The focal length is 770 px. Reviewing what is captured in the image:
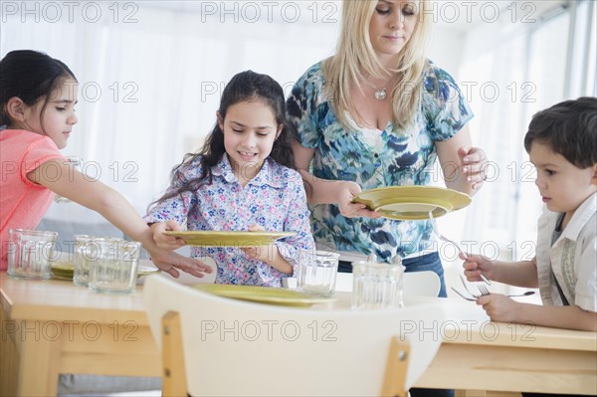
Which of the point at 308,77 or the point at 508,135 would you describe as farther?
the point at 508,135

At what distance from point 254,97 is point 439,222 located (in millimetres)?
5307

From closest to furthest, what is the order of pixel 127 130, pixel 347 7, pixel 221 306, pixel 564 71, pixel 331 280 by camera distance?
pixel 221 306, pixel 331 280, pixel 347 7, pixel 564 71, pixel 127 130

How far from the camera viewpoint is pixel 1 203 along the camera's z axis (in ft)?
5.93

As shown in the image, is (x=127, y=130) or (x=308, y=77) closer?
(x=308, y=77)

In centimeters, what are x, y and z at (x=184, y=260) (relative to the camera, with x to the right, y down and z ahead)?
(-26, 14, 175)

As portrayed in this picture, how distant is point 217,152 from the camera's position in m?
2.10

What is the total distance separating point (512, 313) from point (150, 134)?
548 cm

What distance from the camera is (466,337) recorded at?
140 cm

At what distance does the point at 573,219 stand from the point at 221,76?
5.56 m

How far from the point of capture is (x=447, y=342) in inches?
55.4

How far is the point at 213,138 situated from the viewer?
2.12m

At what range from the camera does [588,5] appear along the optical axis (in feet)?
17.5

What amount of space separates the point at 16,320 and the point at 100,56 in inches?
222

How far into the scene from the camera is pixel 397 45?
2035mm

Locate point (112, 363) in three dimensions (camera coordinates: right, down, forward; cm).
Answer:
(-32, 29, 133)

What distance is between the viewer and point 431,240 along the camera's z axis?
2244 millimetres

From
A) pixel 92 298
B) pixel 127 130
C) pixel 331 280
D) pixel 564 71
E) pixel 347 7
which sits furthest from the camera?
pixel 127 130

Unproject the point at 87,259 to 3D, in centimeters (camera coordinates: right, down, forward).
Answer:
(-43, 12, 155)

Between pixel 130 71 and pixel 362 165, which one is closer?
pixel 362 165

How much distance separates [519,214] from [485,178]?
426cm

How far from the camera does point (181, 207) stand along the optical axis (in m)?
1.98

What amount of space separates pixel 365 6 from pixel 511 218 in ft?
15.0
